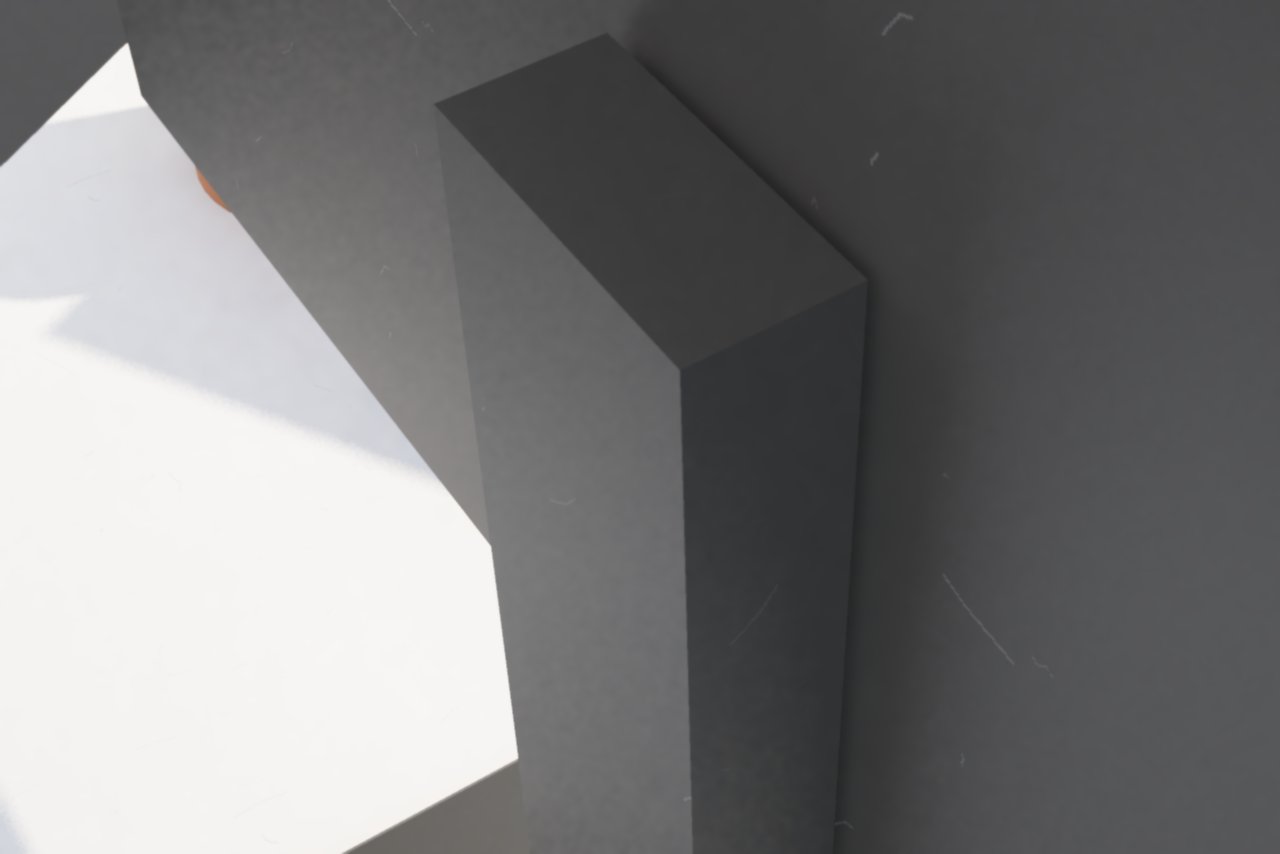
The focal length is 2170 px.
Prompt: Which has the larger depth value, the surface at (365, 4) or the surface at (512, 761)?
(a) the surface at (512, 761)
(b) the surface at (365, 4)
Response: a

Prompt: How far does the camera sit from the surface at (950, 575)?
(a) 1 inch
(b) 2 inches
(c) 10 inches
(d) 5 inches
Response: c

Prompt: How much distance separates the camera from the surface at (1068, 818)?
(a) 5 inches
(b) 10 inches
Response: b

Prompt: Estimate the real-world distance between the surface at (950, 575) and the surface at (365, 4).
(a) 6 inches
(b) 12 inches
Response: a

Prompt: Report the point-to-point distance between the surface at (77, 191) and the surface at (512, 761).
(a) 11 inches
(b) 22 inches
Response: a

